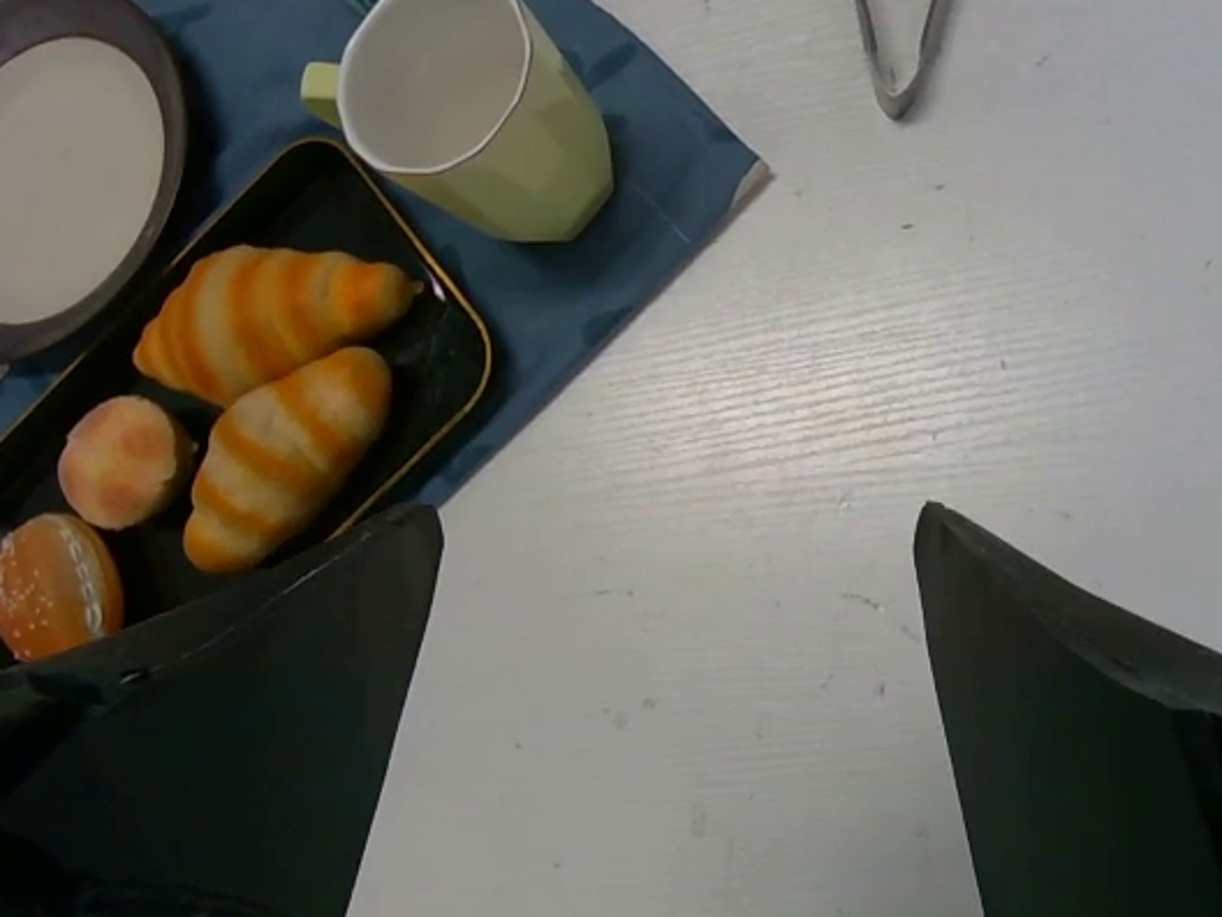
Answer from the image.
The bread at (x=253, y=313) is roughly sixty-eight millimetres across.
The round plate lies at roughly five hundred twenty-one millimetres from the camera.
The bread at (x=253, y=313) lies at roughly four hundred twenty-one millimetres from the camera.
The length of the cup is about one hundred seventeen millimetres.
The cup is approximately seventy-six millimetres in width.
